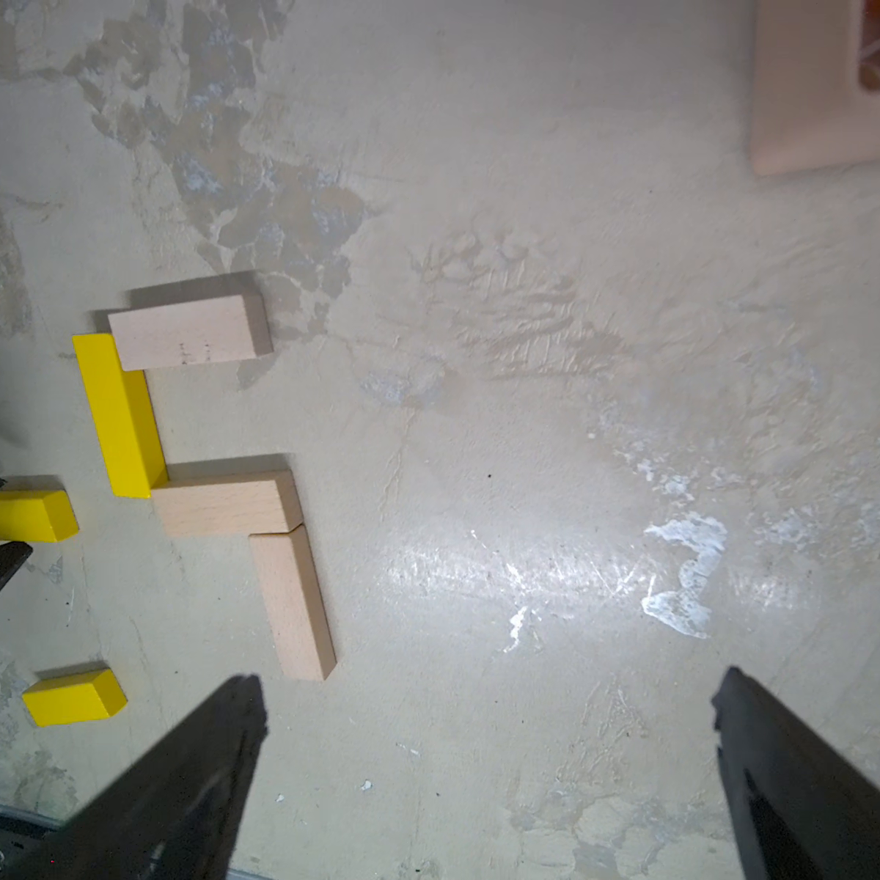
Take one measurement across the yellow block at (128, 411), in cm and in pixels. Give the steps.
Real size ~ 3.2 cm
Opposite edges: (94, 421), (151, 406)
Apparent size = sqrt((151 - 94)**2 + (421 - 406)**2) = 59 px
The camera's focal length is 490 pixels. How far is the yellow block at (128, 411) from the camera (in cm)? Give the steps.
Distance from the camera = focal length * real size / apparent size = 490 * 3.2 / 59 = 26.6 cm
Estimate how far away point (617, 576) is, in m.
0.24
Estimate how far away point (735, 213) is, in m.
0.19
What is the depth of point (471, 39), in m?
0.20
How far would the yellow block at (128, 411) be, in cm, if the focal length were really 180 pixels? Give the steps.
Distance from the camera = focal length * real size / apparent size = 180 * 3.2 / 59 = 9.8 cm
